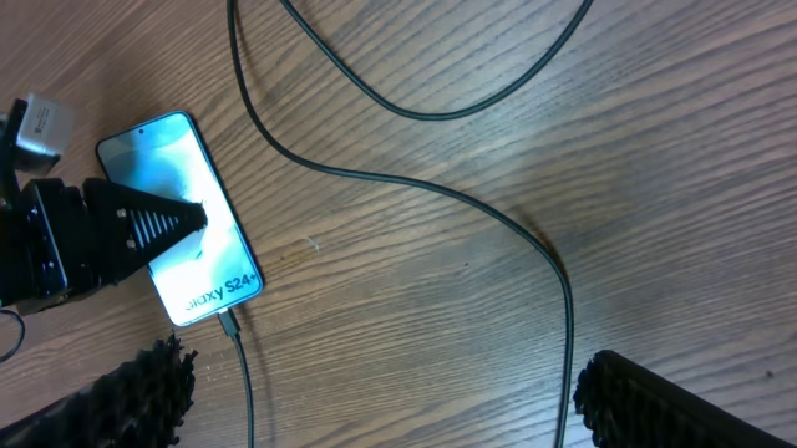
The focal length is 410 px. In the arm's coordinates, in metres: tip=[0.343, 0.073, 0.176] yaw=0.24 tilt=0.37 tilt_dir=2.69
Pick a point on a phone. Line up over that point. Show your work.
Phone: pixel (153, 157)
Spot straight below the gripper: (475, 224)
Gap right in the picture ≈ -0.263 m
Gap up in the picture ≈ 0.040 m
Picture right, in the arm's axes = (cos(yaw), sin(yaw)) = (cos(0.24), sin(0.24)) = (0.971, 0.238)
Picture up, in the arm's axes = (-sin(yaw), cos(yaw)) = (-0.238, 0.971)
Move = gap right × picture right + gap up × picture up = -0.263 × (0.971, 0.238) + 0.040 × (-0.238, 0.971) = (-0.265, -0.024) m
Target = tip + move = (0.343, 0.073) + (-0.265, -0.024) = (0.078, 0.049) m
Length of the move = √((-0.265)² + (-0.024)²) = 0.266 m
Lined up before the move (within 0.02 m)? 0.266 ≥ 0.02, so no
